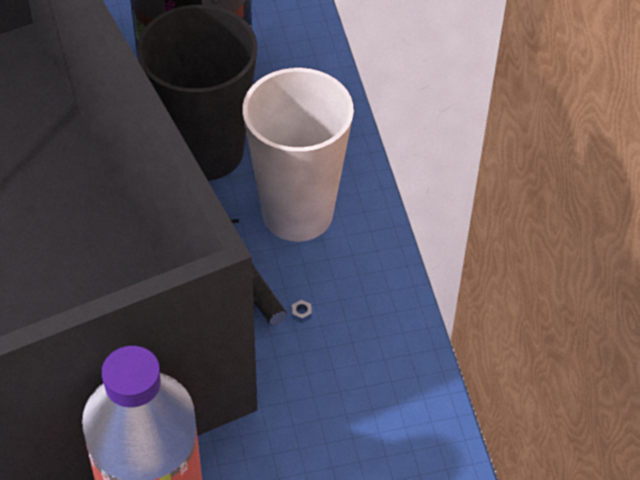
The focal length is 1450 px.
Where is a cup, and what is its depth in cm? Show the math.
Position in the image: (302, 171)
Endpoints: (251, 154), (344, 154)
Size in the image = 344 - 251 = 93 px
True size ≈ 6.1 cm
Depth = focal length * true size / size in the image = 1450 * 6.1 / 93 = 95.1 cm
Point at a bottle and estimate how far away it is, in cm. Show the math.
Position in the image: (140, 422)
Endpoints: (84, 413), (193, 413)
Size in the image = 193 - 84 = 109 px
True size ≈ 5.9 cm
Depth = focal length * true size / size in the image = 1450 * 5.9 / 109 = 78.5 cm
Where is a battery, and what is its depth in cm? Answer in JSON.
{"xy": [266, 300], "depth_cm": 96.9}
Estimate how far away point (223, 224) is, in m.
0.811
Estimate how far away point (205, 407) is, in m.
0.900
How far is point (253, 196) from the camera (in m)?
1.039
